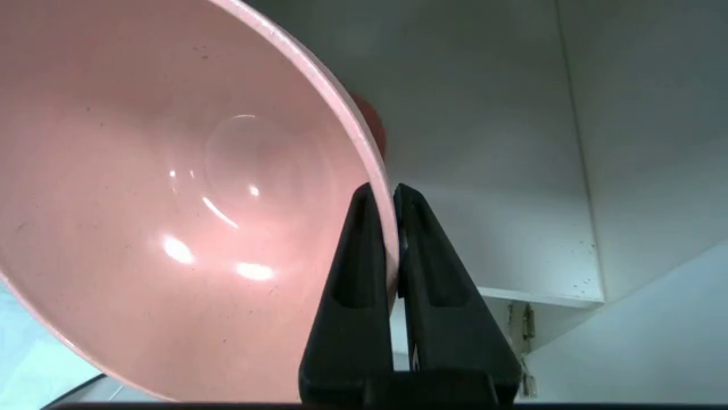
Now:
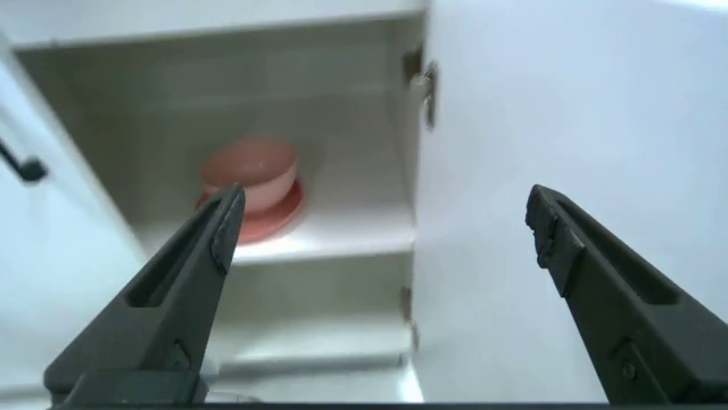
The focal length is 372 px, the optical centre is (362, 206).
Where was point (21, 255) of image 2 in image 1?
out of view
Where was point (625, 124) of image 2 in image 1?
out of view
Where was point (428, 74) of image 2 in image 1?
out of view
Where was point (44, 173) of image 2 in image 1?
out of view
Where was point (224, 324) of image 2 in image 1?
hidden
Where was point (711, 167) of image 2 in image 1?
out of view
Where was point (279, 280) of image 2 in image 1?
hidden
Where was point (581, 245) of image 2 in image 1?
on the gripper
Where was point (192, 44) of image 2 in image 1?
out of view
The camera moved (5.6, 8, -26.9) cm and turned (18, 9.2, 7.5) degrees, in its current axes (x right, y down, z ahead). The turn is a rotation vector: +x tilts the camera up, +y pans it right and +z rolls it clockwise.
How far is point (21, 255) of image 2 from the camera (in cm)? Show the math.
Same point in image 1: out of view, so can't triangulate
Estimated depth ≈ 45.9 cm
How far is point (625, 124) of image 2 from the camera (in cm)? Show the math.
Same point in image 1: out of view, so can't triangulate
Estimated depth ≈ 13.8 cm
